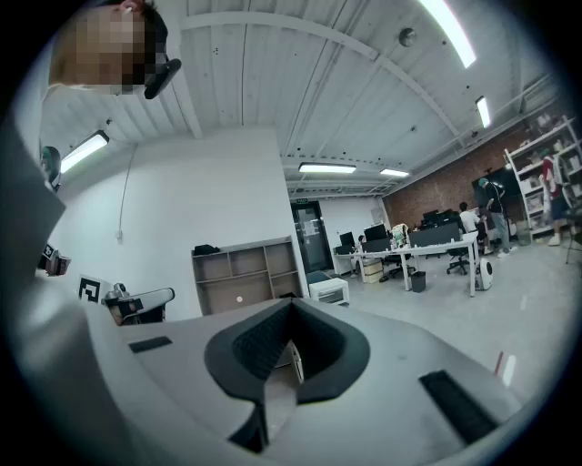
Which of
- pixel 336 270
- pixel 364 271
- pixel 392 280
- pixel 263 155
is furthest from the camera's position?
pixel 336 270

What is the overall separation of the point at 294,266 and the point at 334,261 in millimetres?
3289

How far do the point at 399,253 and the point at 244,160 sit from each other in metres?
2.771

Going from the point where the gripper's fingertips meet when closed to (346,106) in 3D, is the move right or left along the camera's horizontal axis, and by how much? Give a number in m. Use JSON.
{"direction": "right", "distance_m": 0.760}

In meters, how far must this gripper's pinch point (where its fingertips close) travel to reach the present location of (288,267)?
1.230

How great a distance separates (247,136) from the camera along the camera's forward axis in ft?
4.879

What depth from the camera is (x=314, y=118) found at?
1.632 meters

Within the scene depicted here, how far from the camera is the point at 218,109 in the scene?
1191 millimetres

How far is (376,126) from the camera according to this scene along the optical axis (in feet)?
5.905

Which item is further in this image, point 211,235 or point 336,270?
point 336,270

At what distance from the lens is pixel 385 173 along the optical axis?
286.9 centimetres

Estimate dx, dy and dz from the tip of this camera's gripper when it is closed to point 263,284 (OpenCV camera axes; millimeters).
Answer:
(-254, 462, 1090)

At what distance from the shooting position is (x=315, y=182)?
10.829ft

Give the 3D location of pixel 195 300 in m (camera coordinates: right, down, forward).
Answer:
(-0.868, 0.655, 1.006)

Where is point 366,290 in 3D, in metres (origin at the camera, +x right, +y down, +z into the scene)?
(1.598, 1.313, 2.528)

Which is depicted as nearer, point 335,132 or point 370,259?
point 335,132

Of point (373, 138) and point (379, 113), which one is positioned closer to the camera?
point (379, 113)

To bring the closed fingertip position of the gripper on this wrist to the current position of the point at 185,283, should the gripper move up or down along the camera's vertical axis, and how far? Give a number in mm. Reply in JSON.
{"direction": "down", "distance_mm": 447}

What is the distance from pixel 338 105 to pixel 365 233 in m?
2.581

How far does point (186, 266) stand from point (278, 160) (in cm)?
148.7

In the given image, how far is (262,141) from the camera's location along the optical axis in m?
1.523

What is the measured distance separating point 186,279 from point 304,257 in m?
3.404

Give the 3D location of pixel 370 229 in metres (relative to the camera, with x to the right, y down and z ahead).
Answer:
(1.740, 0.021, 2.752)

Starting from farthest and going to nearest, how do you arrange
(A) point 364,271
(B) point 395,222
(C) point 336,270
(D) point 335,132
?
(B) point 395,222 → (C) point 336,270 → (A) point 364,271 → (D) point 335,132

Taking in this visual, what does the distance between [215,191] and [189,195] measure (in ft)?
0.930

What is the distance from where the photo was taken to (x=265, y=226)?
131.6 centimetres

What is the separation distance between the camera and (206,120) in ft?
4.200
